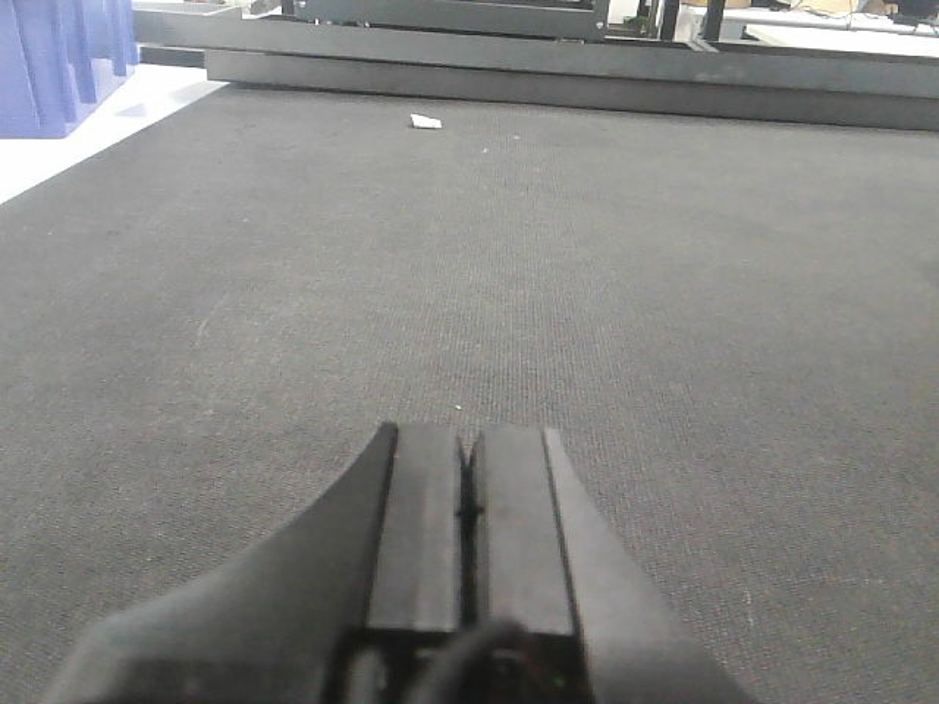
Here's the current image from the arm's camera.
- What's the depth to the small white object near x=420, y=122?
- 33.9 inches
